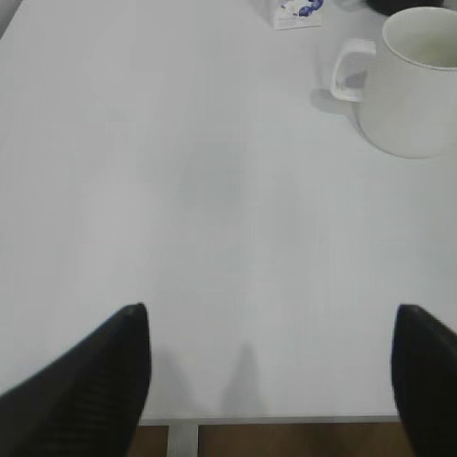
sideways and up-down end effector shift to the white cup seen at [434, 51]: right: 142 millimetres; up: 57 millimetres
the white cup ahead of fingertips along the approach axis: 314 millimetres
